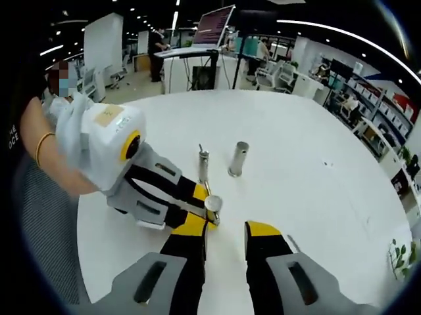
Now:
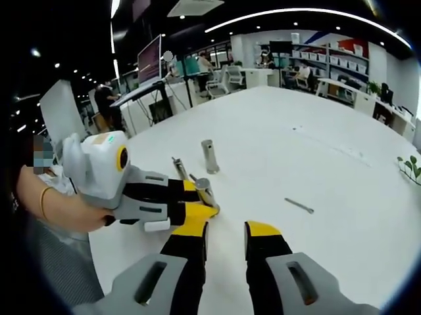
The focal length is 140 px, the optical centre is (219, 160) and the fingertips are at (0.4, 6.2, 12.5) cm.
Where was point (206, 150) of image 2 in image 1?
[238, 151]
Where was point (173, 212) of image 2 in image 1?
[172, 216]
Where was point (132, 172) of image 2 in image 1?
[143, 153]
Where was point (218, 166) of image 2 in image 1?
[241, 171]
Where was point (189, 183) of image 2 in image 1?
[201, 189]
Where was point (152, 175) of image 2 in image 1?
[164, 164]
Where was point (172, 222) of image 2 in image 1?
[168, 225]
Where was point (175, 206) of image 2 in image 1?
[177, 211]
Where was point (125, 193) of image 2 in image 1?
[127, 177]
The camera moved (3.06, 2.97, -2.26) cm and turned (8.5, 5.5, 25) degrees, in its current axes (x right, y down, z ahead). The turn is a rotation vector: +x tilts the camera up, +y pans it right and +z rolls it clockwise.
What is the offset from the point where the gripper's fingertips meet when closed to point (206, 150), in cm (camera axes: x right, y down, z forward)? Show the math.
Match in image 1: (238, 151)
Lens distortion: small
Without the rotation = (238, 151) rotated by (-8.5, -5.5, -25) degrees = (224, 167)
Parallax in x = 224 - 206 = 18 px
Pixels from centre = 224 - 219 = 5 px
Depth = (focal length * move right - pixels from centre * move ahead) / parallax = (140 * 3.06 - 5 * (-2.26)) / 18 = (428.4 - (-11.3)) / 18 = 439.7 / 18 = 24.4 cm
Right of the camera = (x - centre x) * depth / focal length = (206 - 219) * 24.4 / 140 = -2.3 cm
Down from the camera = (y - centre y) * depth / focal length = (150 - 160) * 24.4 / 140 = -1.7 cm
From the fingertips = (right, down, depth) - fingertips = (-2.3, -1.7, 24.4) - (0.4, 6.2, 12.5) = (-2.7, -7.9, 11.9) cm
Would closing now pinch that exact spot? no
